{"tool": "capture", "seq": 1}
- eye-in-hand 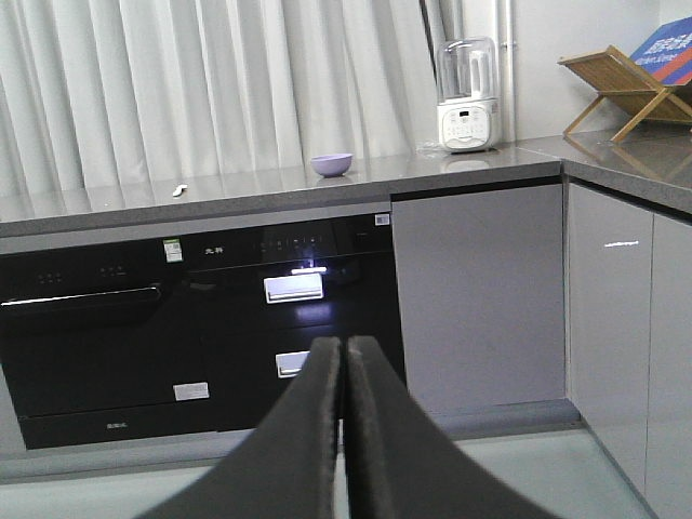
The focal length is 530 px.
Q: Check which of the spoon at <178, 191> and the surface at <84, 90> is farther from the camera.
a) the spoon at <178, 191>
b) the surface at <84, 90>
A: b
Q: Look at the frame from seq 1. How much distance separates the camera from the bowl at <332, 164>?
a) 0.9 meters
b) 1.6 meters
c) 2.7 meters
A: b
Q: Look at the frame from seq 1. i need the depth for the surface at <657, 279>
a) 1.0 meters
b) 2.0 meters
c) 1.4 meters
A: a
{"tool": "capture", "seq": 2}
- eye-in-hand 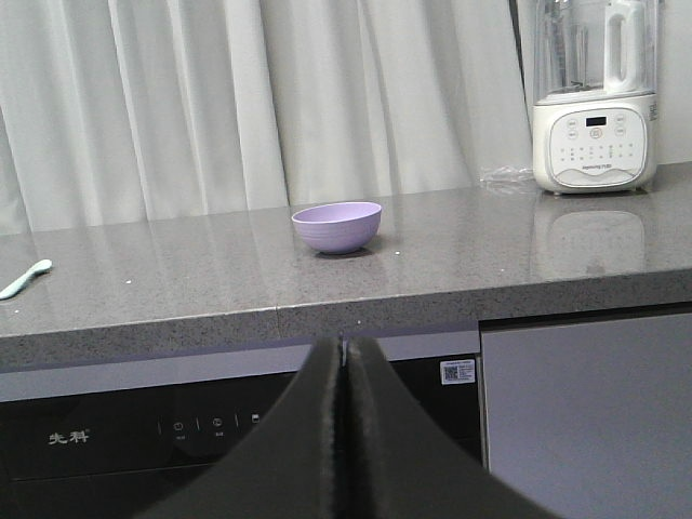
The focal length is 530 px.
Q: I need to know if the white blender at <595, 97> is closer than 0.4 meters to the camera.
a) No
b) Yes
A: a
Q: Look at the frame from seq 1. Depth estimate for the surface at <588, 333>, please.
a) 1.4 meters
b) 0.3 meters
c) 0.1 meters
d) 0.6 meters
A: a
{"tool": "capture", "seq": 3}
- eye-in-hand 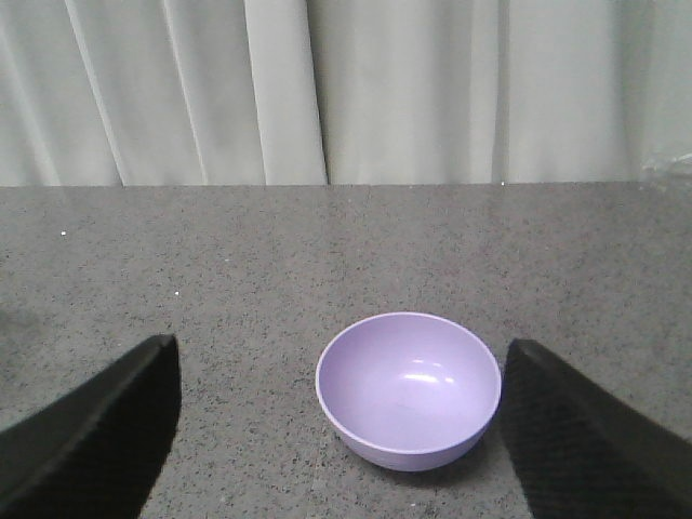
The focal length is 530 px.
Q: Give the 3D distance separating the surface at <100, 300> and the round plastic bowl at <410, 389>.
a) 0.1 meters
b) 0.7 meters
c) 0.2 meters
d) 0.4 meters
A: d
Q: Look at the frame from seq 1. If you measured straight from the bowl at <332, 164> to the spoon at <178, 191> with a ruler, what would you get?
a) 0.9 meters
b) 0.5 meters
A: b
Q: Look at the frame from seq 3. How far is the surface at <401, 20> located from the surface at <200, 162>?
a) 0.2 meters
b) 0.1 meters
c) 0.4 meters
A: c
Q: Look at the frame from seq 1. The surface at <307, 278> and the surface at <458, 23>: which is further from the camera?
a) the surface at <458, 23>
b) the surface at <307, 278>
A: a
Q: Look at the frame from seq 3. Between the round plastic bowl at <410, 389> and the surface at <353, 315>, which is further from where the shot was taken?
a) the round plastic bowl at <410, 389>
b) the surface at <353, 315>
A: b
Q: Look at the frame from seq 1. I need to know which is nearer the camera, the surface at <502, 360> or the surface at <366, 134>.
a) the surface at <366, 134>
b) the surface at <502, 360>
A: b
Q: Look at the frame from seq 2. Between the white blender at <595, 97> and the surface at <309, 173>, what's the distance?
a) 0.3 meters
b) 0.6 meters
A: b
